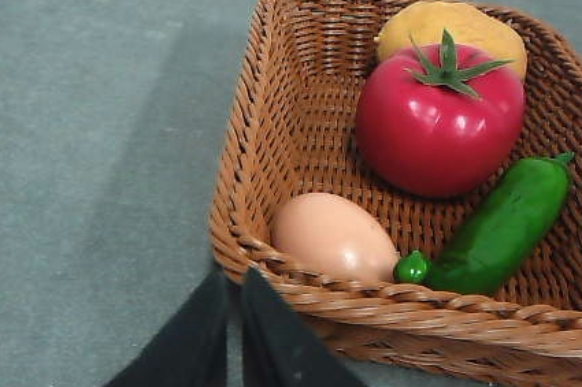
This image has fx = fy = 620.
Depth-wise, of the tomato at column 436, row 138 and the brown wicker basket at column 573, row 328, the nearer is the brown wicker basket.
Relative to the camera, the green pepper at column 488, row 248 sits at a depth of 263 mm.
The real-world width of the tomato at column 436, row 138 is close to 77 mm.
